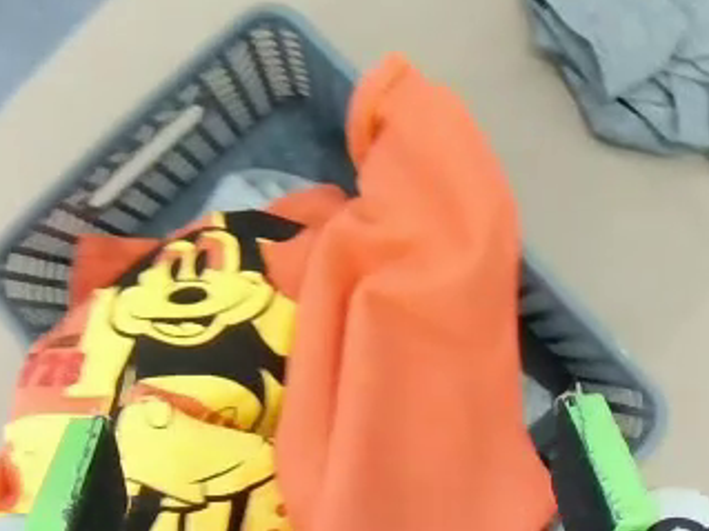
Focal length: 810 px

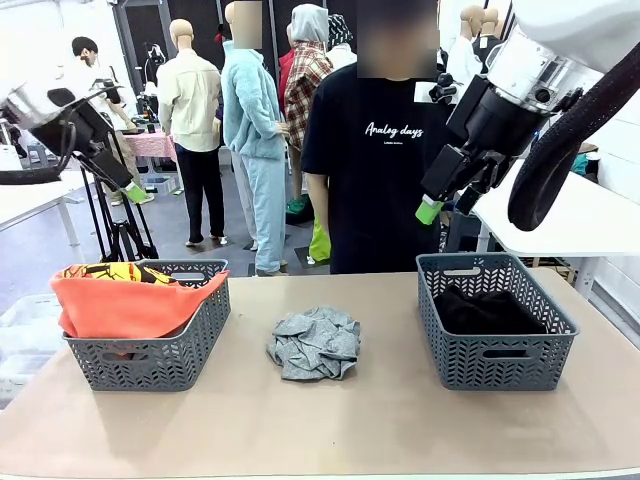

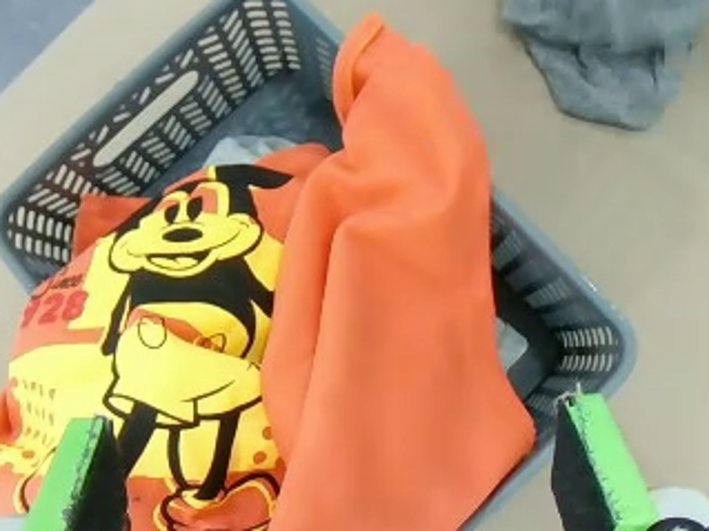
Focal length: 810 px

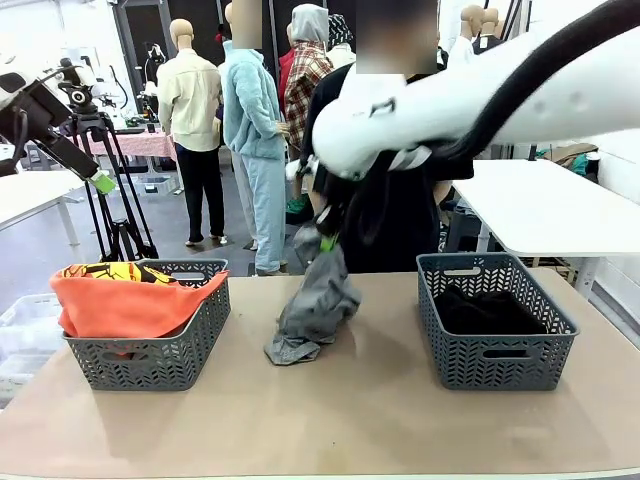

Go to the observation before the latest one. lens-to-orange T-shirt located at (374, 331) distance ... 0.39 m
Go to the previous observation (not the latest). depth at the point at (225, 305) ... 0.38 m
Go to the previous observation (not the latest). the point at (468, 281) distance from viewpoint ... 0.42 m
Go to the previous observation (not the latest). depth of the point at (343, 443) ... 0.34 m
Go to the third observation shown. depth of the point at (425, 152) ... 0.40 m
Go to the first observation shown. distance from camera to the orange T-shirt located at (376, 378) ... 0.36 m
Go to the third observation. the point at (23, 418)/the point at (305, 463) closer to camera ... the point at (305, 463)
